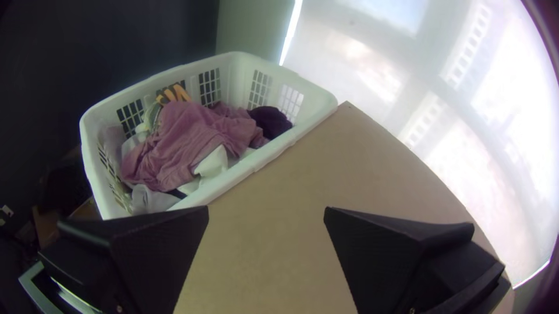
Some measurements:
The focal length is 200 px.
| depth reading for pixel [307, 50] | 74 centimetres |
| pixel [169, 194] vs pixel [234, 276] closest | pixel [234, 276] |
| nearer of pixel [335, 93] and pixel [287, 107] | pixel [287, 107] |
| Distance (pixel [169, 194], pixel [335, 93]) | 71 centimetres |
